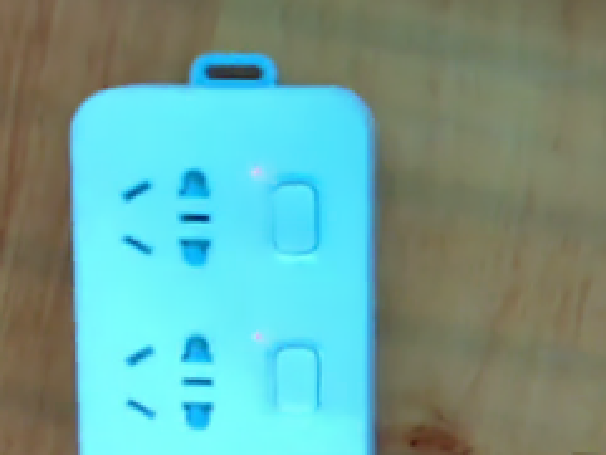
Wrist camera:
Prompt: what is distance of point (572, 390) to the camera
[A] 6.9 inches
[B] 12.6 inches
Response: B

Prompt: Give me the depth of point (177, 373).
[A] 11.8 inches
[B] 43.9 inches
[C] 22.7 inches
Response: A

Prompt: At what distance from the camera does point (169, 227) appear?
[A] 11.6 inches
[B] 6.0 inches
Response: A

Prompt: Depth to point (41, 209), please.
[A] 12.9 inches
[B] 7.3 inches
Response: A

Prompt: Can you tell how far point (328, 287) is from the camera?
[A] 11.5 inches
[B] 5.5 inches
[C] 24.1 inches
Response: A

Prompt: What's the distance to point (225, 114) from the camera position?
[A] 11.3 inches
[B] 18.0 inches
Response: A

